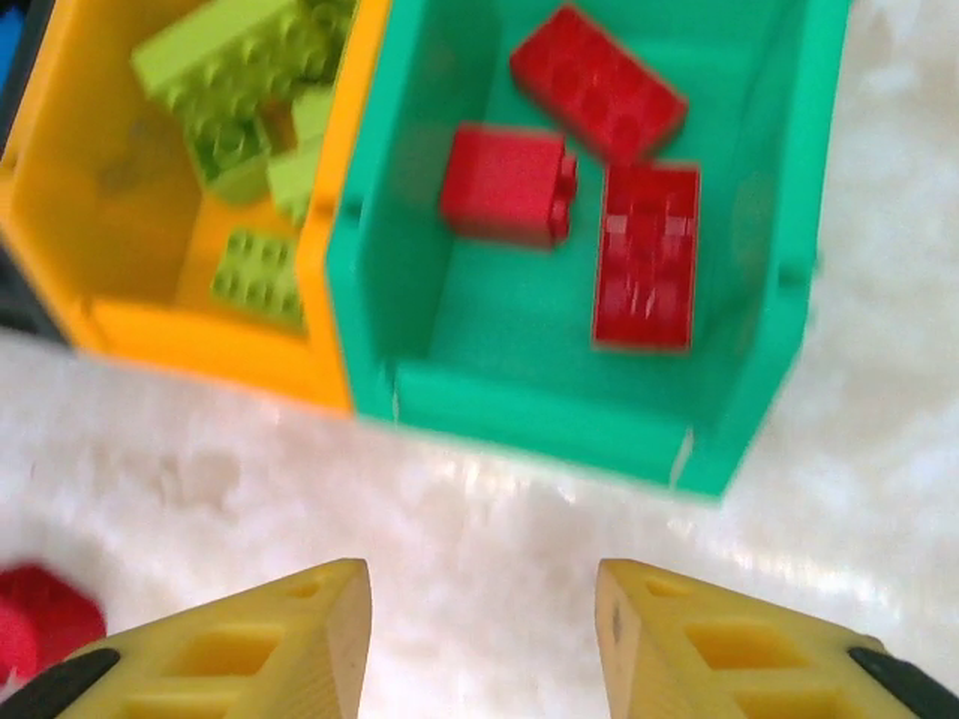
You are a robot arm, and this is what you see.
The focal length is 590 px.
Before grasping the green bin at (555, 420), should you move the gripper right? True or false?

True

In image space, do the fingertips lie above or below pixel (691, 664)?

Above

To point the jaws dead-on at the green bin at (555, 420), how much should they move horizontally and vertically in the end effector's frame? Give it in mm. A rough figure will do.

23 mm right, then 20 mm down

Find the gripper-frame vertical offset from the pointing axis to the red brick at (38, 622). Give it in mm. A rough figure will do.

111 mm down

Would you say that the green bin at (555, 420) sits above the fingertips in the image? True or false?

True

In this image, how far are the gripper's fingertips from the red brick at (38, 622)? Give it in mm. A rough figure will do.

About 219 mm

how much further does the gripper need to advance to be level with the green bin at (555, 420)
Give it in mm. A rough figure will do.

About 85 mm

